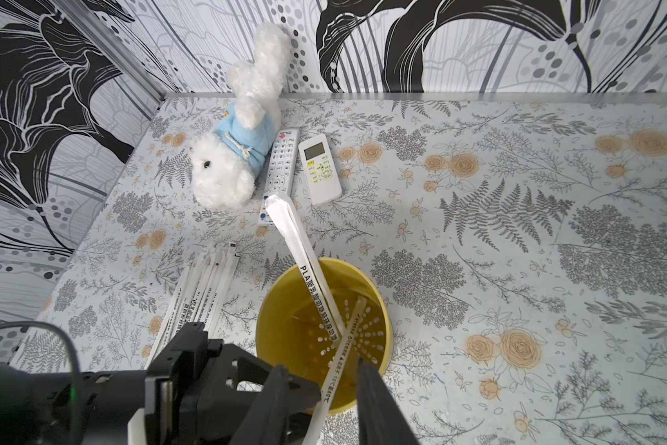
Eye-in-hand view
After mirroring the image top-to-bottom, on which side of the gripper, left or right, would the long remote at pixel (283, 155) sit?
Answer:
left
If the yellow cup were put where the long remote is and the long remote where the yellow cup is, would the long remote be moving away from the camera?
Answer:
no
Would cropping away the left half of the photo leave the soft toy in it?
Answer:
no
Would `dist(the soft toy) < dist(the yellow cup)` evaluate to true, with dist measured from the camera?
Answer:
no
